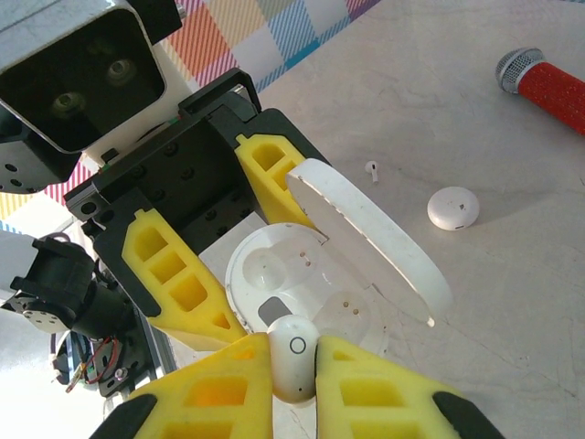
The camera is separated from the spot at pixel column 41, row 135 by 0.105m.
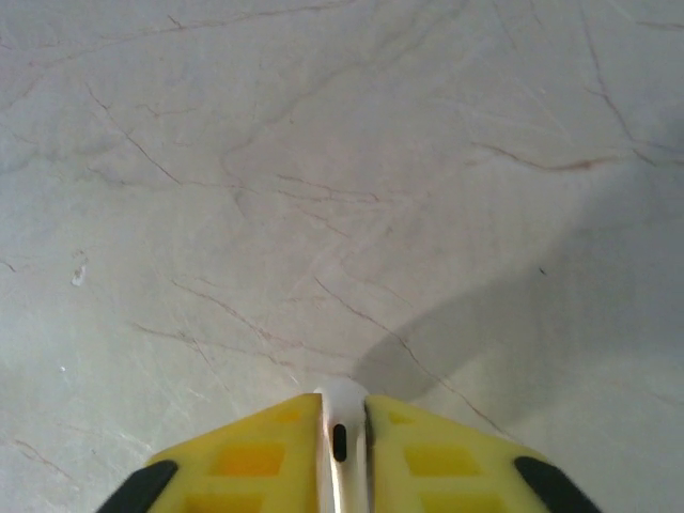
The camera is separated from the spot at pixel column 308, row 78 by 0.117m.
